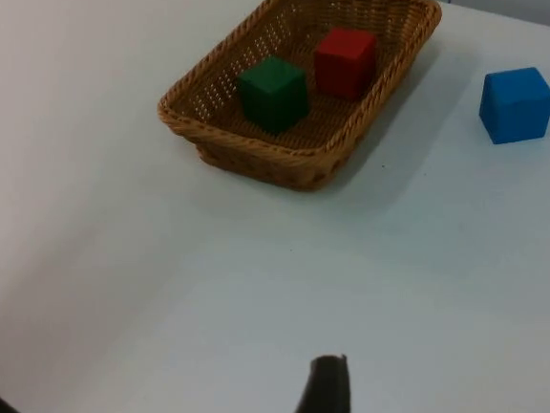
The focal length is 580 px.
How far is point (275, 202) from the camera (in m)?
0.545
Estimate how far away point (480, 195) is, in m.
0.527
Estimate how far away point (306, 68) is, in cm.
66.5
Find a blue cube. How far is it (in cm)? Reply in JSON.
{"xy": [516, 105], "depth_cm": 53.6}
